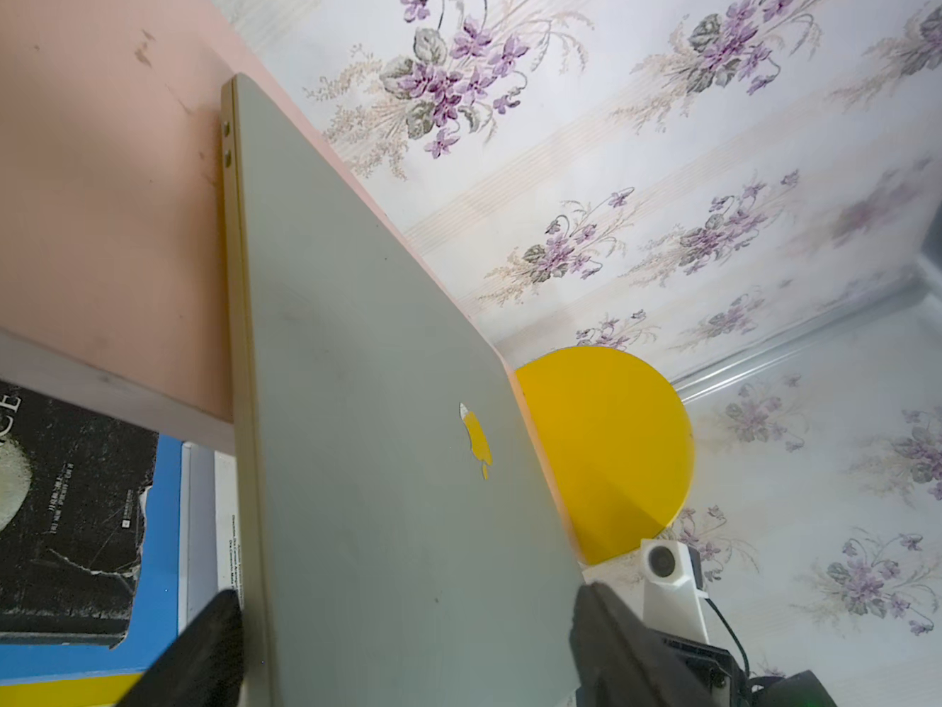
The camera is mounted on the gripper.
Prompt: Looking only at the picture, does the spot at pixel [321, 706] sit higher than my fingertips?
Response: No.

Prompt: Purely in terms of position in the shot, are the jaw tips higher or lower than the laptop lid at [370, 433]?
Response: Lower.

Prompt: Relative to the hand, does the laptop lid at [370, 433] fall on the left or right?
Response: Left.

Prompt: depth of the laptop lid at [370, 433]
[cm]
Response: About 14.5 cm.

